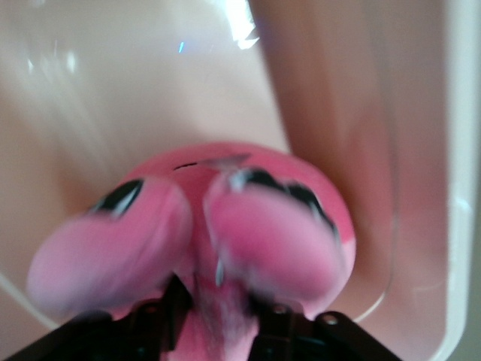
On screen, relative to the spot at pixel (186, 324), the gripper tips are higher.
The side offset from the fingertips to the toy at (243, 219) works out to 0.4 inches right.
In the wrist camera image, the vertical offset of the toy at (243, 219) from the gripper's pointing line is 1.8 inches up.
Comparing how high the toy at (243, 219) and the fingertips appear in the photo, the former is higher.
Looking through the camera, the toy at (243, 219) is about 5.0 inches away.
